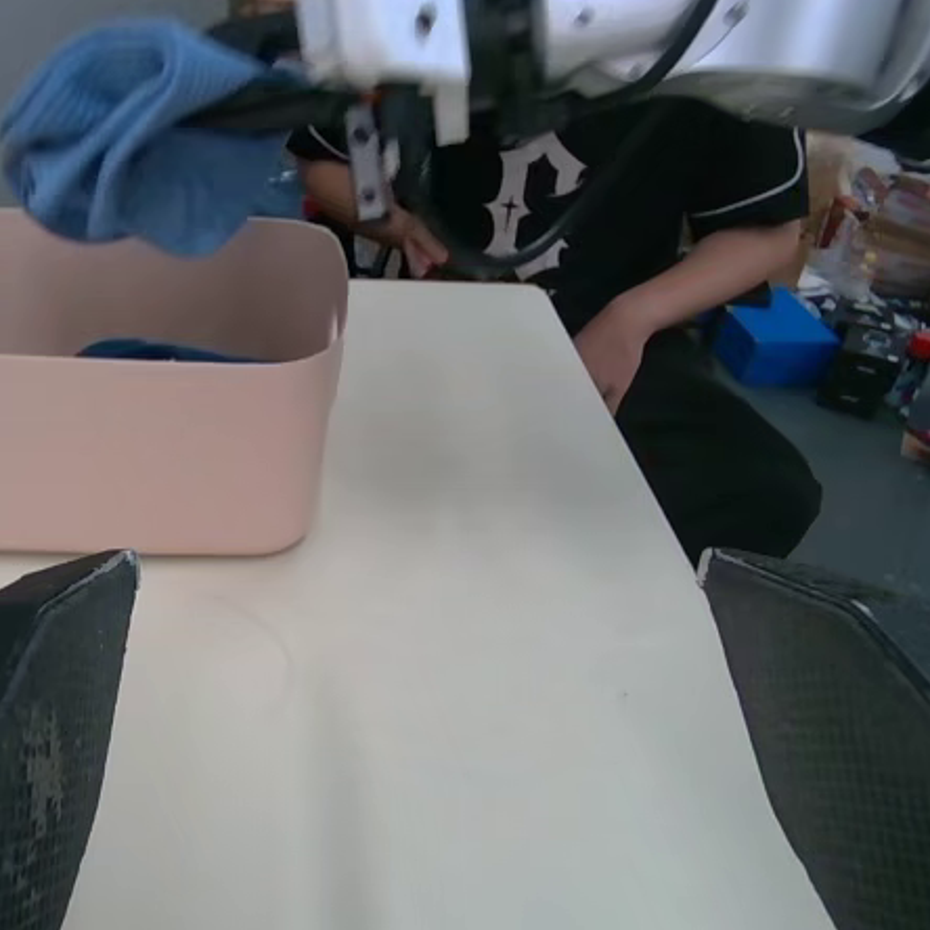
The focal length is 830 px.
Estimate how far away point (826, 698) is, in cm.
7.5
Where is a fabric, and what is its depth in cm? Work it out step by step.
Position in the image: (103, 162)
Opposite edges: (5, 113), (280, 154)
Size in the image = sqrt((280 - 5)^2 + (154 - 113)^2) = 278 px
True size: about 9.4 cm
Distance from the camera = focal length * true size / size in the image = 830 * 9.4 / 278 = 28.1 cm
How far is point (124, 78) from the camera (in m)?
0.263
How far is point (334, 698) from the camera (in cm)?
28.9
